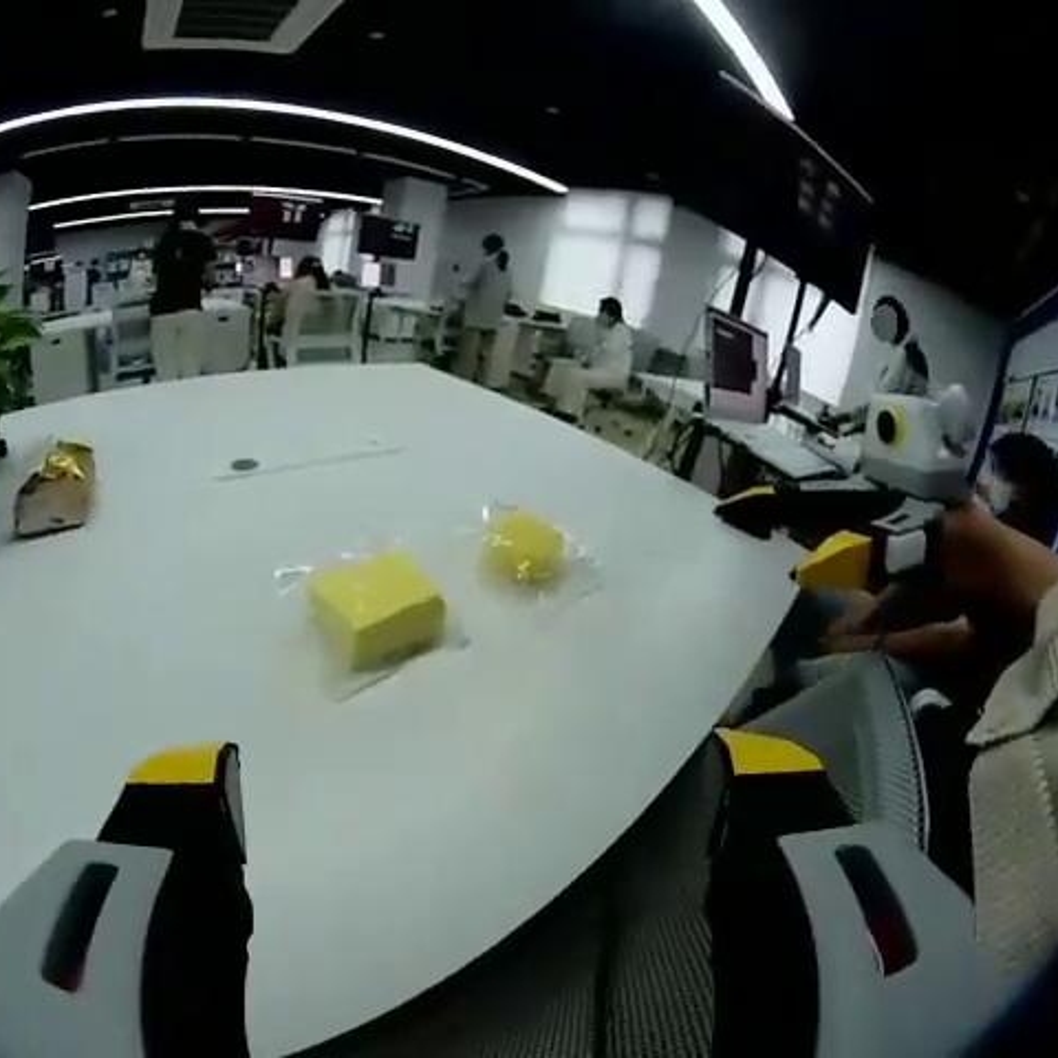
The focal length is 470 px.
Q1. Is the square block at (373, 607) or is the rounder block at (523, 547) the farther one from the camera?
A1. the rounder block

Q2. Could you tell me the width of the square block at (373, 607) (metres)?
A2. 0.103 metres

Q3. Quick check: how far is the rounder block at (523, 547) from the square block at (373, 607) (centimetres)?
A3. 17.4 centimetres

